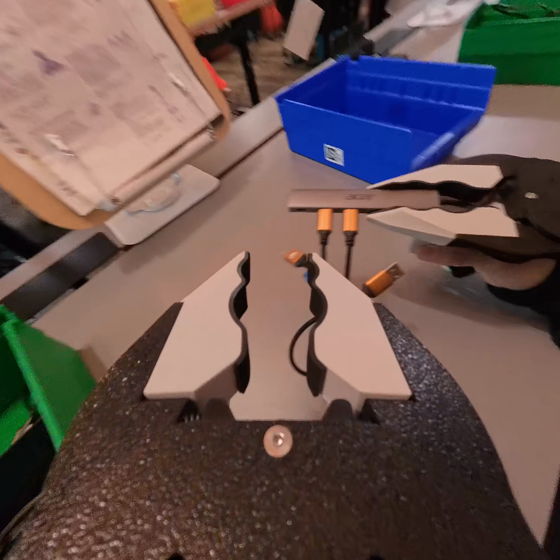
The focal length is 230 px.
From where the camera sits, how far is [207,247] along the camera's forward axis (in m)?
0.397

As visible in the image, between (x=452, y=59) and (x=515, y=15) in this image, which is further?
(x=452, y=59)

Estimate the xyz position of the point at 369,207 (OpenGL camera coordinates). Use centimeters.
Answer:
(7.4, 6.0, -19.4)

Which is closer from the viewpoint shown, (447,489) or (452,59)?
(447,489)

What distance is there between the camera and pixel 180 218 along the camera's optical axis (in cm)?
45.5

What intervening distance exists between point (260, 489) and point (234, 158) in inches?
23.82

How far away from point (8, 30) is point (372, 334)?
1.587 ft

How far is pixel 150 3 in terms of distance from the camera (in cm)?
33.7

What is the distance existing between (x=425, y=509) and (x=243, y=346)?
0.179 ft

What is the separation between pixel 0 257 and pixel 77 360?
2.045 metres

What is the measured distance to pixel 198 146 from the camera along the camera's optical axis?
38.1 centimetres

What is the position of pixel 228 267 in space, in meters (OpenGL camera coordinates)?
(-0.026, 0.006, -0.118)

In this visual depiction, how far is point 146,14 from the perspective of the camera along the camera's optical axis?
0.336 metres

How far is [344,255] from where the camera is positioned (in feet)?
1.120

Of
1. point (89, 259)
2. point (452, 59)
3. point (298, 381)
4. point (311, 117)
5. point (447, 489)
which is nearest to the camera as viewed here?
point (447, 489)

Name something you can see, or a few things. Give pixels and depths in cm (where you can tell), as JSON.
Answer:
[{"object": "black braided cable", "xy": [292, 348]}, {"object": "grey table", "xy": [181, 272], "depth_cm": 37.5}, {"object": "slim grey metal hub", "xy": [360, 198], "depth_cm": 19.7}]

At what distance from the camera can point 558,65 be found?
0.467m

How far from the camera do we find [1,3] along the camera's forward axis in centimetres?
25.7
